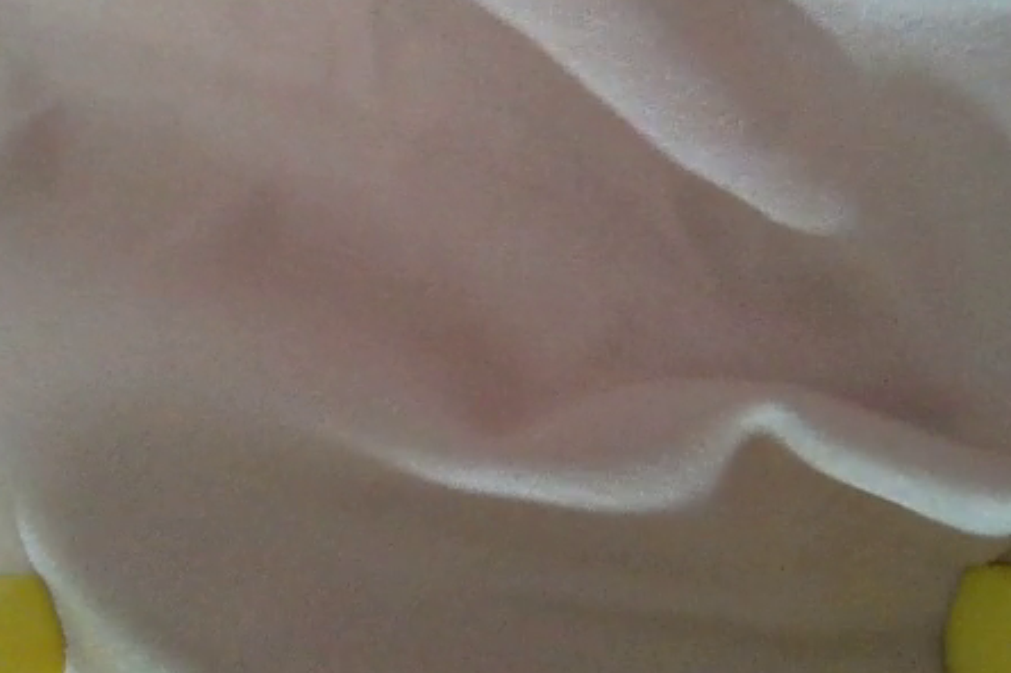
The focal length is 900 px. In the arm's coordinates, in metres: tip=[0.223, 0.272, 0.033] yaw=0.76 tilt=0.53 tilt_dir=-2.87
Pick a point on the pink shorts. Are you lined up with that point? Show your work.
Pink shorts: pixel (498, 189)
Where the gripper would land: (558, 554)
Error right in the image ≈ -0.011 m
Error up in the image ≈ 0.042 m
Image right, in the arm's axes = (cos(yaw), sin(yaw)) = (cos(0.76), sin(0.76)) = (0.725, 0.689)
Image up, in the arm's axes = (-sin(yaw), cos(yaw)) = (-0.689, 0.725)
Move = error right × image right + error up × image up = -0.011 × (0.725, 0.689) + 0.042 × (-0.689, 0.725) = (-0.037, 0.023) m
New position = tip + move = (0.223, 0.272) + (-0.037, 0.023) = (0.186, 0.295) m
Distance to move = √((-0.037)² + 0.023²) = 0.044 m
Lined up (within 0.02 m)? 0.044 ≥ 0.02, so no
